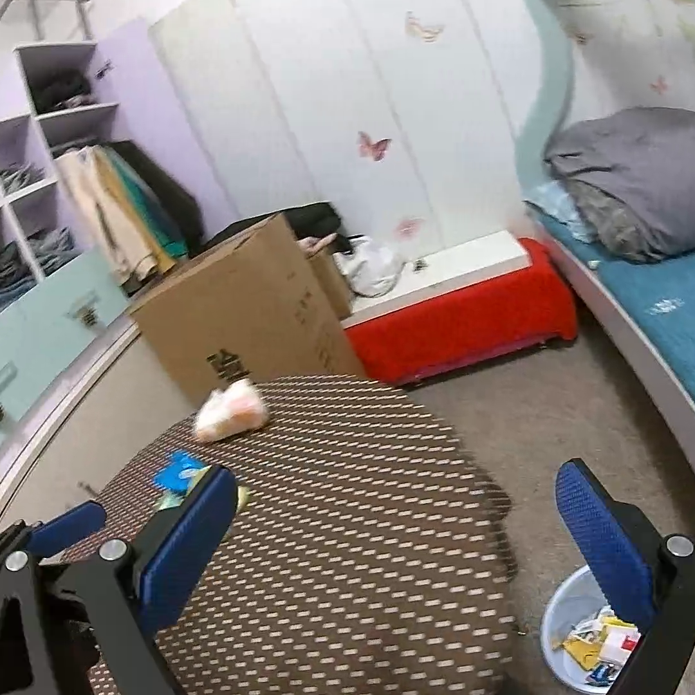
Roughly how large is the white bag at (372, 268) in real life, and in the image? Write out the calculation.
Real span ≈ 19.3 cm
Edges: (354, 250), (392, 288)
Span in pixels = √((392 - 354)² + (288 - 250)²) = 54 px
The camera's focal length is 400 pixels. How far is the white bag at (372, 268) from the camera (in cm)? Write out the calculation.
Distance = focal length · real span / span in pixels = 400 · 19.3 / 54 = 143.0 cm
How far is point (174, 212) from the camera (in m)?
1.18
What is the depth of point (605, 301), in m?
0.91
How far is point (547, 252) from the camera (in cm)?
141.9
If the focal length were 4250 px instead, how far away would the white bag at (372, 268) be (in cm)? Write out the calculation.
Distance = focal length · real span / span in pixels = 4250 · 19.3 / 54 = 1519.0 cm
